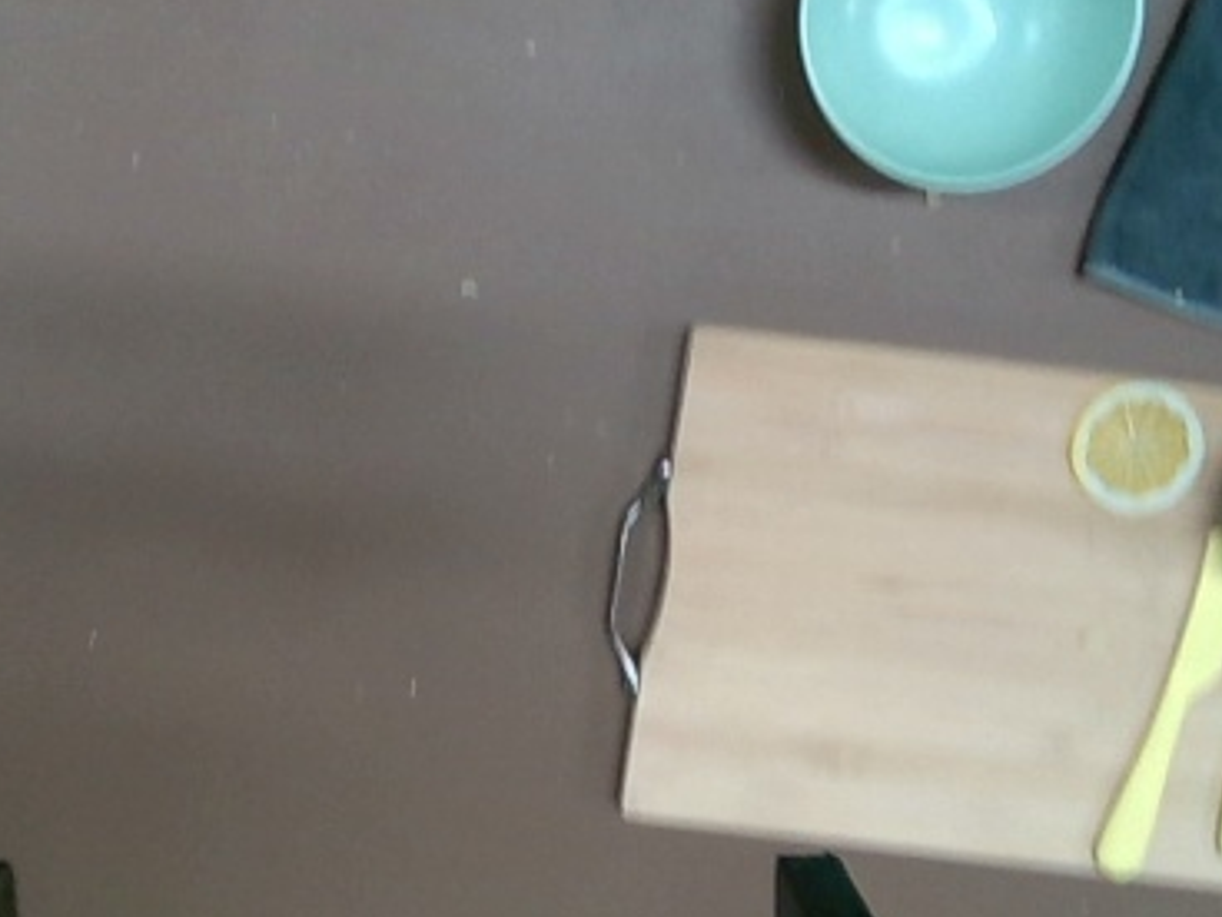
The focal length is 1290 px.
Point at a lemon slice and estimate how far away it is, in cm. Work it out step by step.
Position in the image: (1137, 446)
Opposite edges: (1070, 446), (1203, 446)
Size in the image = 1203 - 1070 = 133 px
True size ≈ 6.0 cm
Distance from the camera = focal length * true size / size in the image = 1290 * 6.0 / 133 = 58.2 cm
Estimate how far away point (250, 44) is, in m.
0.562
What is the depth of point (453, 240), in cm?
57.6
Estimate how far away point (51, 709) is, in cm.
62.7
